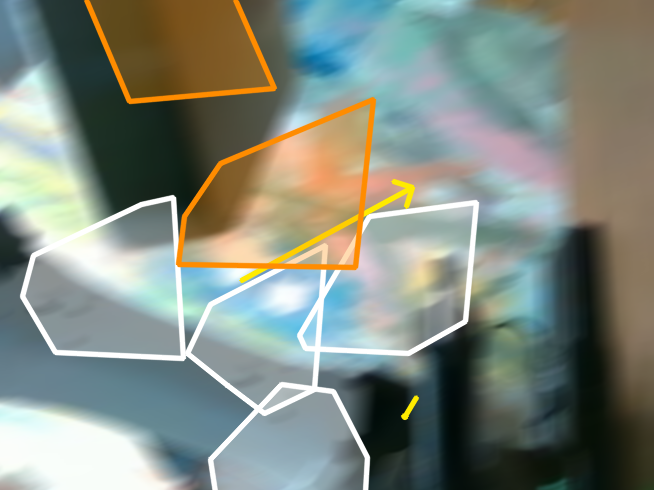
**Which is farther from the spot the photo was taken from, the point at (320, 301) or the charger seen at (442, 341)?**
The point at (320, 301).

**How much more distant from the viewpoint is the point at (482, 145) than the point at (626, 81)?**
About 48.3 cm.

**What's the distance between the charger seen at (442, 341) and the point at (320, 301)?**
About 134.8 cm.

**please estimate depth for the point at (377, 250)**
About 124.2 cm.

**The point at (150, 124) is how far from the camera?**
About 4.6 cm.

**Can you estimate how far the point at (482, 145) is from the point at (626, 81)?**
About 48.3 cm.

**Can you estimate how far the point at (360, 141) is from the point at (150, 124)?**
About 99.0 cm.

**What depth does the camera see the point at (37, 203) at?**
About 132.0 cm.

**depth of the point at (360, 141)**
About 102.4 cm.

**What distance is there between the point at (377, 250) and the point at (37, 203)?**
About 61.5 cm.

